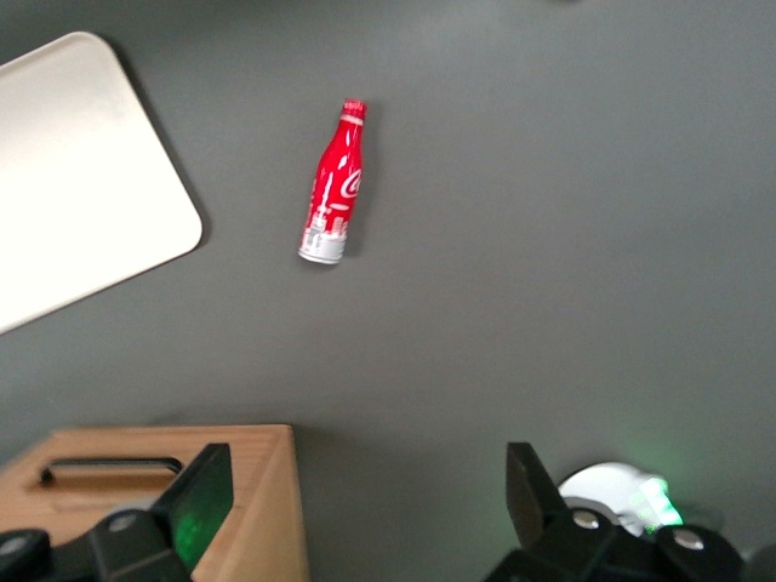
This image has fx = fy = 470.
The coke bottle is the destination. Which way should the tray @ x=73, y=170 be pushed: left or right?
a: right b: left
a
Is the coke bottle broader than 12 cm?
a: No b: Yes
a
